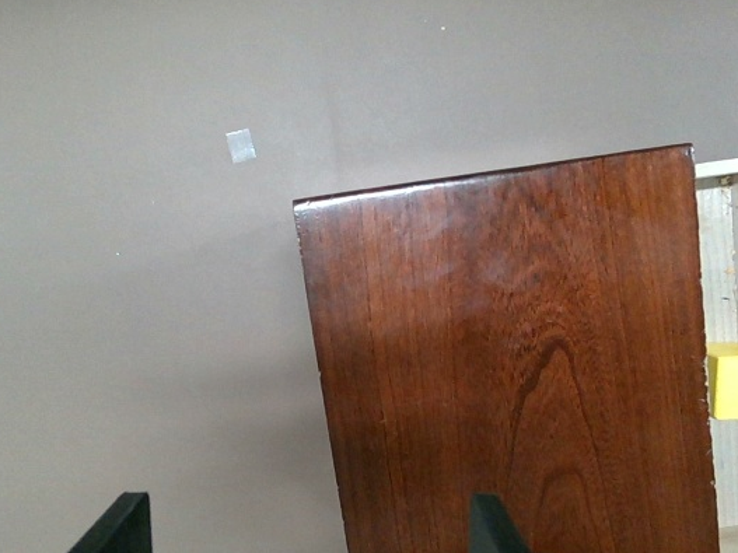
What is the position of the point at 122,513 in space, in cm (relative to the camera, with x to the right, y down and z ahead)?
(-6.2, 6.0, 13.1)

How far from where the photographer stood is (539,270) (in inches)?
13.94

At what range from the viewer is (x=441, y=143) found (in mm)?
553

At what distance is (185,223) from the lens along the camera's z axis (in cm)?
54.3

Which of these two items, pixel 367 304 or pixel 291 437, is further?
pixel 291 437

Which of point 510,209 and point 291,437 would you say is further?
point 291,437

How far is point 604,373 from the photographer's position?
1.187 ft

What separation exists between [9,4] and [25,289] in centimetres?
27.7

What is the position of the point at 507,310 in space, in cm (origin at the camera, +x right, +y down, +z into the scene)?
(8.9, 2.2, 35.5)

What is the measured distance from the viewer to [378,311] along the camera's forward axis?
351 millimetres

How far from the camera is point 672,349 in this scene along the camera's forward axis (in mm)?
363

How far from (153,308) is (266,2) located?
12.75 inches

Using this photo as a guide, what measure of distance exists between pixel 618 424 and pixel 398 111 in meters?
0.349

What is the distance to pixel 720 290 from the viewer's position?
1.497ft

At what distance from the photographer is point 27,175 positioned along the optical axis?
20.90 inches

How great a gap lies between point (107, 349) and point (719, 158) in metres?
0.657

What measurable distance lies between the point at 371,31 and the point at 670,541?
0.499 meters

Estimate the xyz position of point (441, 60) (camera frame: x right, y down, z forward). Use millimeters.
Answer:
(71, -212, 546)

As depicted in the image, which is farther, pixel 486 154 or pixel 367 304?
pixel 486 154

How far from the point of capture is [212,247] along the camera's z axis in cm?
54.7

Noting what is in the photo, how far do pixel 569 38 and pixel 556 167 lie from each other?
0.892ft
